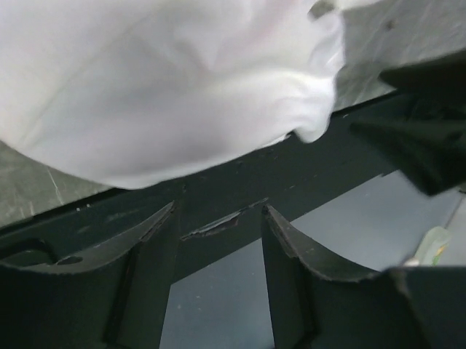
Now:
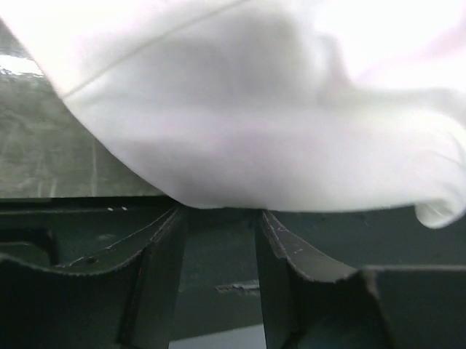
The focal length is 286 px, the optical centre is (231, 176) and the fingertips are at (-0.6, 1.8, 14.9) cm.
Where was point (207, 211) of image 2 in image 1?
[149, 189]
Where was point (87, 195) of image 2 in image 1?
[57, 206]
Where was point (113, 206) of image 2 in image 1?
[80, 206]
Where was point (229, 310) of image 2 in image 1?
[197, 251]
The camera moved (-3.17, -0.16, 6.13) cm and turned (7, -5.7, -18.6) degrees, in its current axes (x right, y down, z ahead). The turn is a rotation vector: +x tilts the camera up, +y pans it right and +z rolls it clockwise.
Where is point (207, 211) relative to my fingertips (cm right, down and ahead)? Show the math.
In image 1: (149, 189)
Lens distortion: small
Corrected for the turn = (149, 189) rotated by (-7, 5.7, 18.6) degrees = (173, 201)
Parallax in x = 173 - 207 = -34 px
Pixels from centre = 173 - 231 = -58 px
Depth = (focal length * move right - pixels from centre * move ahead) / parallax = (286 * (-3.17) - (-58) * 6.13) / (-34) = (-906.62 - (-355.54)) / (-34) = -551.08 / (-34) = 16.2 cm
Right of the camera = (x - centre x) * depth / focal length = (207 - 231) * 16.2 / 286 = -1.4 cm
Down from the camera = (y - centre y) * depth / focal length = (211 - 176) * 16.2 / 286 = 2.0 cm
From the fingertips = (right, down, depth) - fingertips = (-1.4, 2.0, 16.2) - (-0.6, 1.8, 14.9) = (-0.8, 0.2, 1.3) cm
Between the fingers? maybe
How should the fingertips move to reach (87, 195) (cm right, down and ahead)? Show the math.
In image 1: (57, 206)
Lens distortion: small
Corrected for the turn = (57, 206) rotated by (-7, 5.7, 18.6) degrees = (86, 188)
Parallax in y = 188 - 195 = -7 px, too small to triangulate
Depth ≈ 13.5 cm
Right of the camera = (x - centre x) * depth / focal length = (87 - 231) * 13.5 / 286 = -6.8 cm
Down from the camera = (y - centre y) * depth / focal length = (195 - 176) * 13.5 / 286 = 0.9 cm
From the fingertips = (right, down, depth) - fingertips = (-6.8, 0.9, 13.5) - (-0.6, 1.8, 14.9) = (-6.2, -0.9, -1.4) cm
Between the fingers? no
